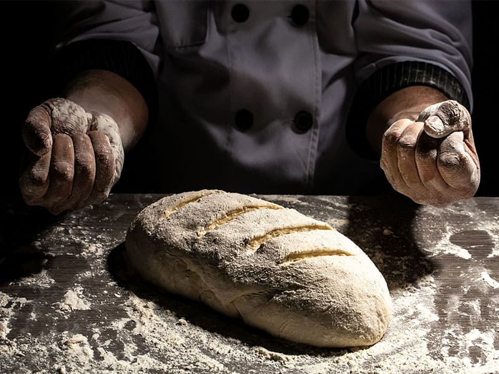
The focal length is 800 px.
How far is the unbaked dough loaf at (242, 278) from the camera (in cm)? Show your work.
Opposite edges: (137, 215), (390, 321)
Real size: about 26.2 cm
Size in pixels = sqrt((390 - 137)^2 + (321 - 215)^2) = 274 px
Distance = focal length * real size / size in pixels = 800 * 26.2 / 274 = 76.5 cm
